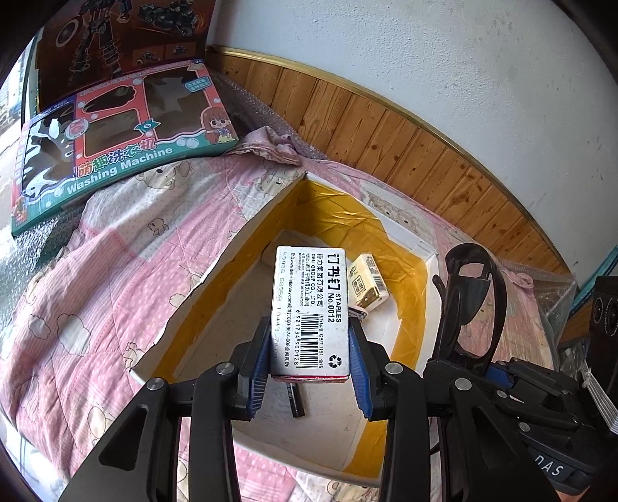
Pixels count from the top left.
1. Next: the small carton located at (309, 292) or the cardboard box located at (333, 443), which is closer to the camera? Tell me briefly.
The small carton.
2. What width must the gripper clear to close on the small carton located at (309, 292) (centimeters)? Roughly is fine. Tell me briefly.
roughly 4cm
